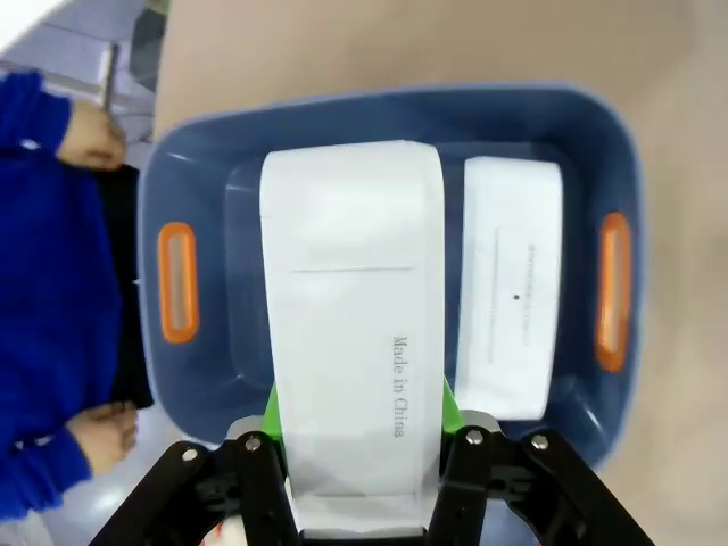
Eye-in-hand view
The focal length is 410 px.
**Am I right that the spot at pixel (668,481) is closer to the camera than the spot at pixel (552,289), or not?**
Nope

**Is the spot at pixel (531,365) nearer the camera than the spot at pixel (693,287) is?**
Yep

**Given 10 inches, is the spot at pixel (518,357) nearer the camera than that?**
Yep

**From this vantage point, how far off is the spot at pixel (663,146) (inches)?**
About 9.1 inches

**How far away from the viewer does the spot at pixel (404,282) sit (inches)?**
About 4.0 inches

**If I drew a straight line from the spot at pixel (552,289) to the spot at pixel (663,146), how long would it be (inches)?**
About 6.5 inches

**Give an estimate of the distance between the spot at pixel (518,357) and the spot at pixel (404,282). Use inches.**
About 4.9 inches

